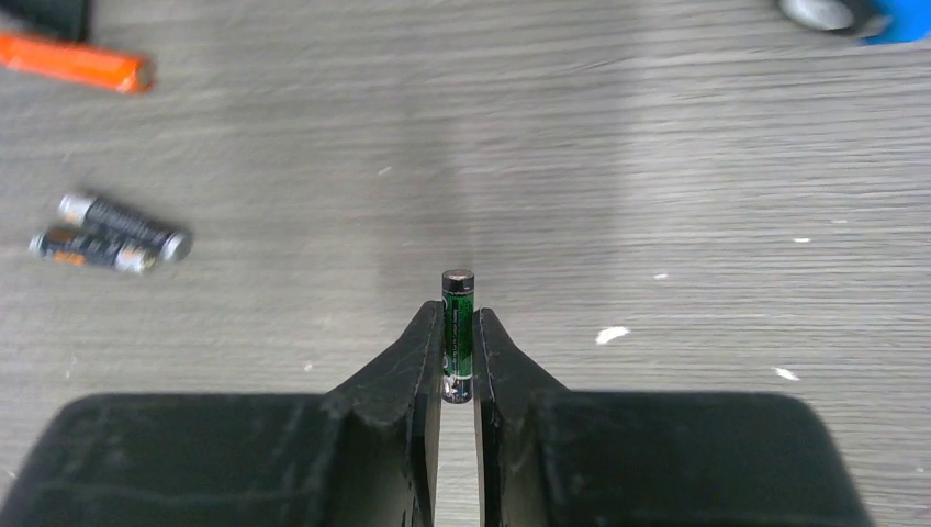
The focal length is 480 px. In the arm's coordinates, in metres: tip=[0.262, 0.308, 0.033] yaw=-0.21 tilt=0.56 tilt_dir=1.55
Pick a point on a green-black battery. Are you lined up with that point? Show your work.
Green-black battery: at (457, 279)
Going straight down, the gripper lands at: (467, 292)
Error right in the picture ≈ 0.001 m
Error up in the picture ≈ 0.015 m
Picture right, in the arm's axes = (cos(yaw), sin(yaw)) = (cos(-0.21), sin(-0.21)) = (0.978, -0.208)
Picture up, in the arm's axes = (-sin(yaw), cos(yaw)) = (0.208, 0.978)
Move = error right × picture right + error up × picture up = 0.001 × (0.978, -0.208) + 0.015 × (0.208, 0.978) = (0.004, 0.014) m
New position = tip + move = (0.262, 0.308) + (0.004, 0.014) = (0.266, 0.322) m
Distance to move = √(0.004² + 0.014²) = 0.015 m
Lined up (within 0.02 m)? 0.015 < 0.02, so yes
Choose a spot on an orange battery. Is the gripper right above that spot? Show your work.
Orange battery: at (66, 60)
Going straight down, the gripper lands at: (467, 292)
Error right in the picture ≈ -0.122 m
Error up in the picture ≈ 0.076 m
Picture right, in the arm's axes = (cos(yaw), sin(yaw)) = (cos(-0.21), sin(-0.21)) = (0.978, -0.208)
Picture up, in the arm's axes = (-sin(yaw), cos(yaw)) = (0.208, 0.978)
Move = error right × picture right + error up × picture up = -0.122 × (0.978, -0.208) + 0.076 × (0.208, 0.978) = (-0.104, 0.100) m
New position = tip + move = (0.262, 0.308) + (-0.104, 0.100) = (0.158, 0.408) m
Distance to move = √((-0.104)² + 0.100²) = 0.144 m
Lined up (within 0.02 m)? 0.144 ≥ 0.02, so no
